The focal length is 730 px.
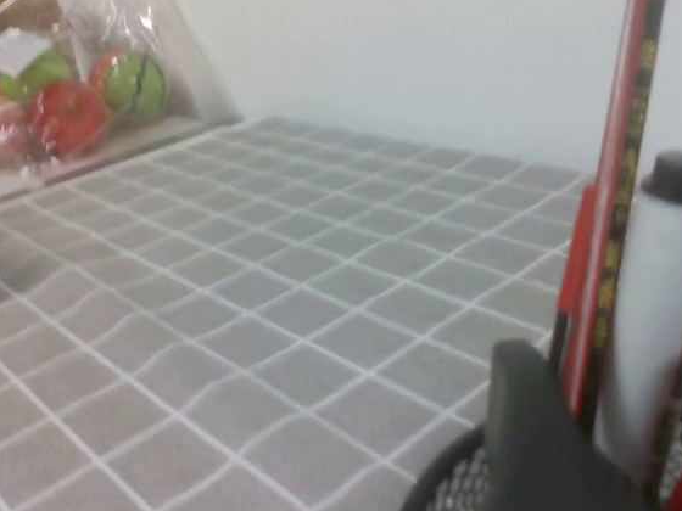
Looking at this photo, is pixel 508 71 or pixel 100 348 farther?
pixel 508 71

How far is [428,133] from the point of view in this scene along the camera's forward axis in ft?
1.748

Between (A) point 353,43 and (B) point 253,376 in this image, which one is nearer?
(B) point 253,376

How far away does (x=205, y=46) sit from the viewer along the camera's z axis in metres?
0.661

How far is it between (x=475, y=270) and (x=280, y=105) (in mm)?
332

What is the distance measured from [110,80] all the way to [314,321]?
14.86 inches

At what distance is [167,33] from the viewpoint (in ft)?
2.190

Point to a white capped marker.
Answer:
[665,309]

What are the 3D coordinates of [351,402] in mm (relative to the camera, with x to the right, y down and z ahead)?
(4, 56, 278)

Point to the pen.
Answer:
(622, 163)

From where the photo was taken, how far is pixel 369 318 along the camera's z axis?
333mm

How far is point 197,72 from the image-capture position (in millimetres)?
673

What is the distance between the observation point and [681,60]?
0.378m

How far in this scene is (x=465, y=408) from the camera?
0.263 m

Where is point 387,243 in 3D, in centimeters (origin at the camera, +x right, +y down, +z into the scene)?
(2.6, -0.6, 40.3)

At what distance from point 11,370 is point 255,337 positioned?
0.110 metres

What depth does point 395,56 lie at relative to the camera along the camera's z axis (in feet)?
1.699

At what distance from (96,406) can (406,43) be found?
327 millimetres

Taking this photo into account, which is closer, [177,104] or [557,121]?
[557,121]
